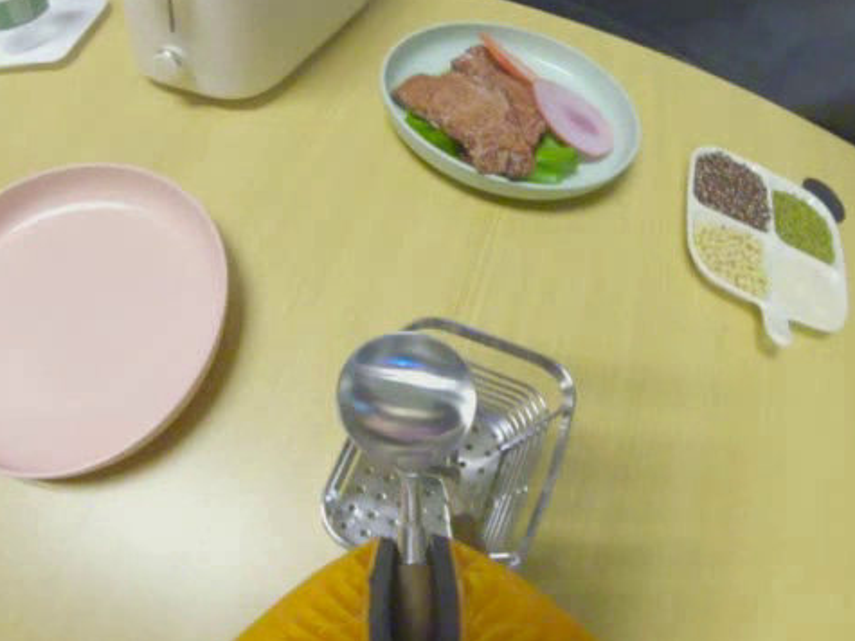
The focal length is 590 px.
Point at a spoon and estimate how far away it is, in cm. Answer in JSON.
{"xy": [407, 384], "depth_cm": 16.1}
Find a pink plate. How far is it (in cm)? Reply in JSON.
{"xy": [72, 285], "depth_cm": 31.4}
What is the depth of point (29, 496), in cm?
25.9
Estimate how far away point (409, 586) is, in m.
0.116
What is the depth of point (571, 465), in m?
0.315
